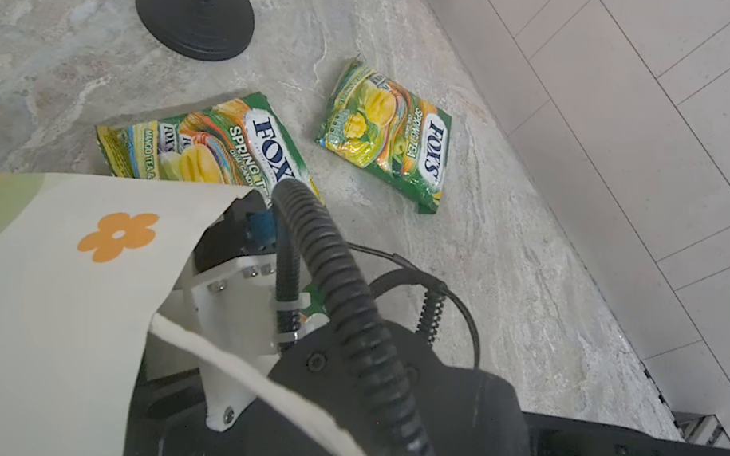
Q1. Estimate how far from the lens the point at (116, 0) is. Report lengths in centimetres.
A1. Estimated at 47.5 cm.

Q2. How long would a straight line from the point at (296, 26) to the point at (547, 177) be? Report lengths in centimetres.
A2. About 39.4 cm apart.

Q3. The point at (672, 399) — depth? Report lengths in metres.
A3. About 0.699 m from the camera.

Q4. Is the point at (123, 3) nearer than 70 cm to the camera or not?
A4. yes

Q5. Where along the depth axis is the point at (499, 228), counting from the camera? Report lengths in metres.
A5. It's 0.599 m away.

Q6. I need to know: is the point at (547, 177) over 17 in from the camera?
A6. yes

